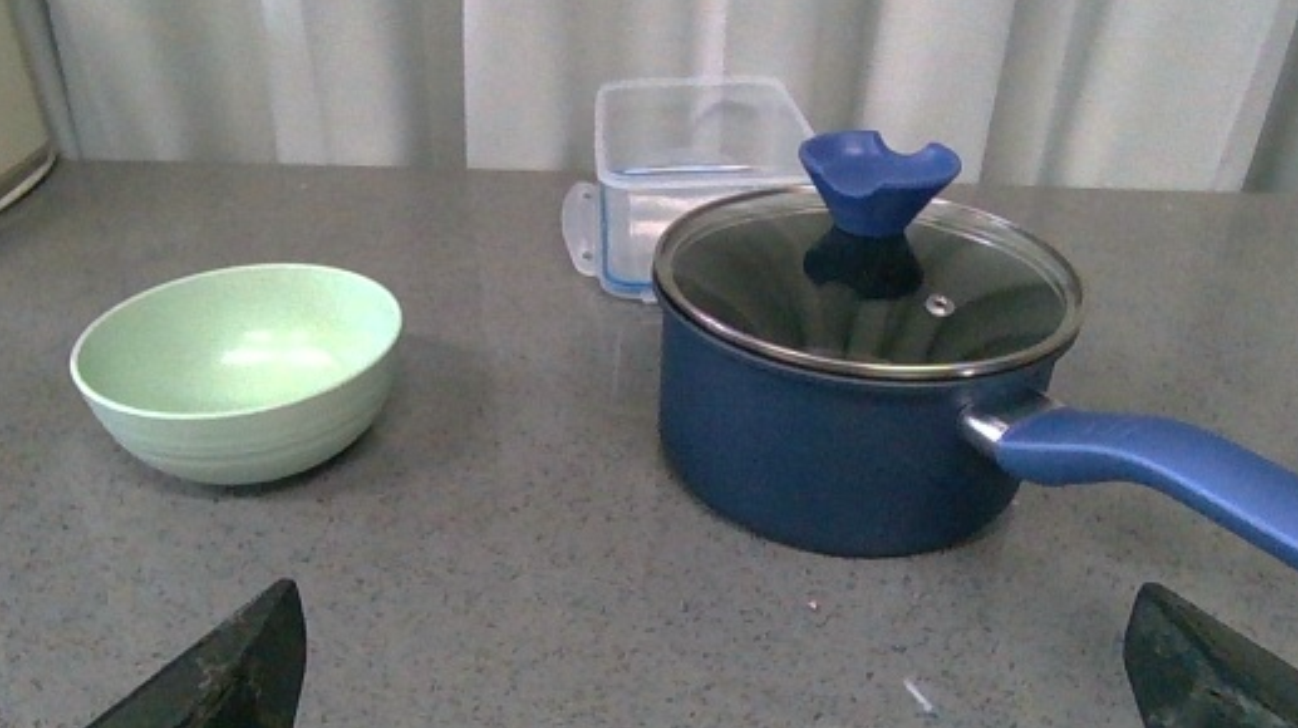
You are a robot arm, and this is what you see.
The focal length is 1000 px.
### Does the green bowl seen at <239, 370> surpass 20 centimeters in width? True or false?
False.

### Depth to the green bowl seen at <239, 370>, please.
48.4 centimeters.

